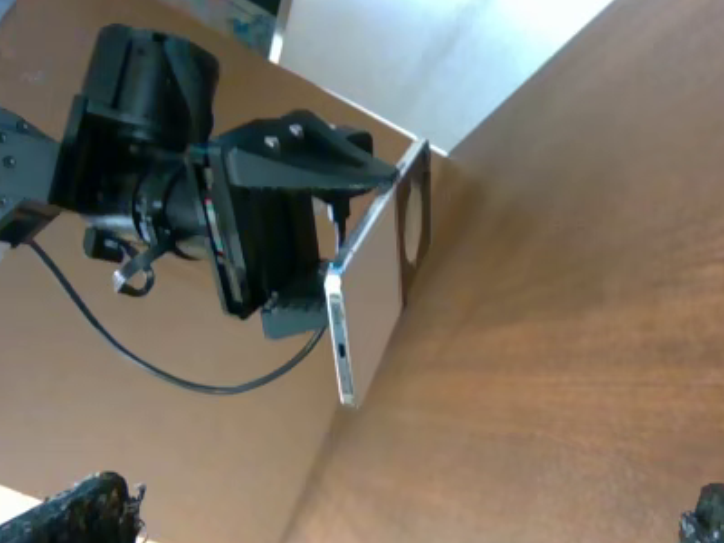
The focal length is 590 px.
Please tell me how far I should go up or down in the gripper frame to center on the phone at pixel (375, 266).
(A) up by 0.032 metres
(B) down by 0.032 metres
(B) down by 0.032 metres
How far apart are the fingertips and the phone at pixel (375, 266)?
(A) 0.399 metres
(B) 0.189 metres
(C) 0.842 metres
(B) 0.189 metres
